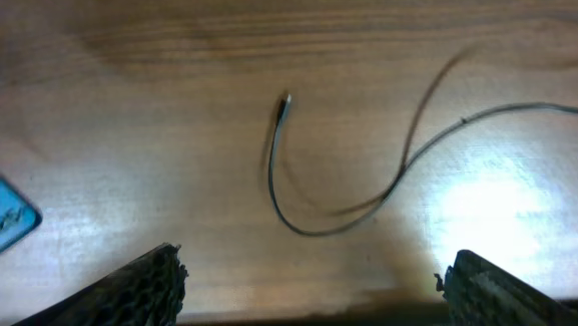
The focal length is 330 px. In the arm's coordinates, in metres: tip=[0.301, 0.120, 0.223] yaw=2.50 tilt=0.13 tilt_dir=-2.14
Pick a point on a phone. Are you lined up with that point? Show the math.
Phone: at (21, 219)
Spot straight below the gripper: (321, 108)
Error right in the picture ≈ -0.337 m
Error up in the picture ≈ -0.128 m
Picture right, in the arm's axes = (cos(yaw), sin(yaw)) = (cos(2.50), sin(2.50)) = (-0.801, 0.598)
Picture up, in the arm's axes = (-sin(yaw), cos(yaw)) = (-0.598, -0.801)
Move = error right × picture right + error up × picture up = -0.337 × (-0.801, 0.598) + (-0.128) × (-0.598, -0.801) = (0.346, -0.099) m
Target = tip + move = (0.301, 0.120) + (0.346, -0.099) = (0.647, 0.021) m
Length of the move = √(0.346² + (-0.099)²) = 0.360 m
Lined up (within 0.02 m)? 0.360 ≥ 0.02, so no
